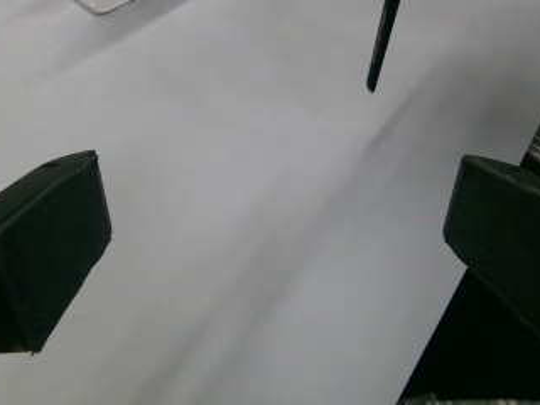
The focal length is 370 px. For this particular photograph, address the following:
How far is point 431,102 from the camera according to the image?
0.265 m

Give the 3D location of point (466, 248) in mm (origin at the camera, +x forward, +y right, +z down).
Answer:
(90, 48, 11)

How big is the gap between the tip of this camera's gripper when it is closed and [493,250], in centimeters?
5.7

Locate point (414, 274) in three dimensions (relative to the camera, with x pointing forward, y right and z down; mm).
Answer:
(195, 75, 38)

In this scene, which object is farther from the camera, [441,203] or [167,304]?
[441,203]

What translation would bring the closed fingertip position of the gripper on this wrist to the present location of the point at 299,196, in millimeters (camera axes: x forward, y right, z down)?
(100, 16, 1)

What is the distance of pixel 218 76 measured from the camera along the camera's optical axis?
0.247m

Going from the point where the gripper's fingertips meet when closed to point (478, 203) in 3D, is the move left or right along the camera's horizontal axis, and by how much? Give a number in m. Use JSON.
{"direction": "right", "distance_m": 0.047}

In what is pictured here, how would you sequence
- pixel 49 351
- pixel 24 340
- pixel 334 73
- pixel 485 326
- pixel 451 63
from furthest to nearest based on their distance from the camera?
pixel 451 63
pixel 334 73
pixel 485 326
pixel 49 351
pixel 24 340

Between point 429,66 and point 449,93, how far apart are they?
0.029 m

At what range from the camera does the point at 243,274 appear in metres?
0.180

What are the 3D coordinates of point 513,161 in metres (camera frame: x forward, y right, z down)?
(0.248, 0.162, -0.028)

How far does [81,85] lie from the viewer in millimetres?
225

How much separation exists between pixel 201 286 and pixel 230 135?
0.094 m

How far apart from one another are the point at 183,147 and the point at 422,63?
0.200 meters

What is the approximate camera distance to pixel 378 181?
222 millimetres

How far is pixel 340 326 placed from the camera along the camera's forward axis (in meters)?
0.175

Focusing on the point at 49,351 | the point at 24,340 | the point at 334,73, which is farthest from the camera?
the point at 334,73

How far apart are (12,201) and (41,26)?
9.70 inches

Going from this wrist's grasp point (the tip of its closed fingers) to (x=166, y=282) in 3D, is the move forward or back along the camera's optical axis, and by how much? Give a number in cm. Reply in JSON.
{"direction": "forward", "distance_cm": 6.4}

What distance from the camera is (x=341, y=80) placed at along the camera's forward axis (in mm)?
263

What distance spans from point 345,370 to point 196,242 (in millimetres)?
92

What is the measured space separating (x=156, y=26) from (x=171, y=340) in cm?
22.0

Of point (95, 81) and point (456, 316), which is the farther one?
point (95, 81)

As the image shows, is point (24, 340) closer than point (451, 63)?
Yes

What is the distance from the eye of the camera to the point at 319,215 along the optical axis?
8.03 inches

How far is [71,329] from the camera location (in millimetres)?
155
